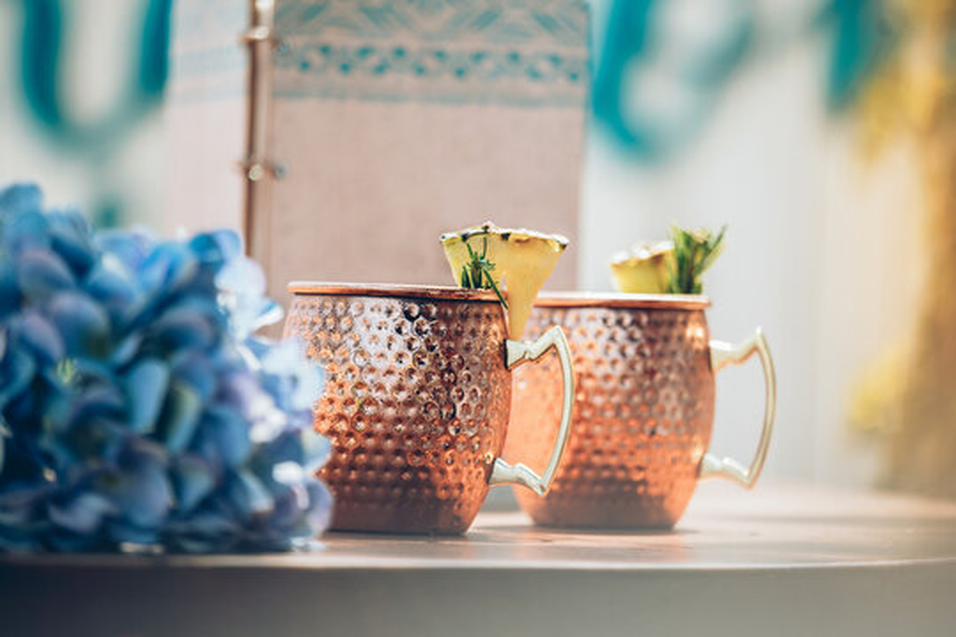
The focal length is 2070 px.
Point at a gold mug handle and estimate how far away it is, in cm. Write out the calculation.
Location: (563, 430)
Endpoints: (528, 487), (551, 328)
Span in the image = sqrt((551 - 528)^2 + (487 - 328)^2) = 161 px
Real span: about 6.2 cm
Distance = focal length * real span / span in the image = 2070 * 6.2 / 161 = 79.7 cm
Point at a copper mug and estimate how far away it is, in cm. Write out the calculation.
Location: (420, 400)
Endpoints: (353, 287), (477, 514)
Span in the image = sqrt((477 - 353)^2 + (514 - 287)^2) = 259 px
Real span: about 9.8 cm
Distance = focal length * real span / span in the image = 2070 * 9.8 / 259 = 78.3 cm
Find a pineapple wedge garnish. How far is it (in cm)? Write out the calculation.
Location: (508, 264)
Endpoints: (441, 236), (544, 282)
Span in the image = sqrt((544 - 441)^2 + (282 - 236)^2) = 113 px
Real span: about 4.4 cm
Distance = focal length * real span / span in the image = 2070 * 4.4 / 113 = 80.6 cm
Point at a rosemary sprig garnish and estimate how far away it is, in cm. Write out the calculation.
Location: (480, 273)
Endpoints: (466, 241), (505, 308)
Span in the image = sqrt((505 - 466)^2 + (308 - 241)^2) = 78 px
Real span: about 3.0 cm
Distance = focal length * real span / span in the image = 2070 * 3.0 / 78 = 79.6 cm
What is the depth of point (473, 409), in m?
0.783
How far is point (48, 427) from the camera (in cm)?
66.5
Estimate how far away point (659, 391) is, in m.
0.852
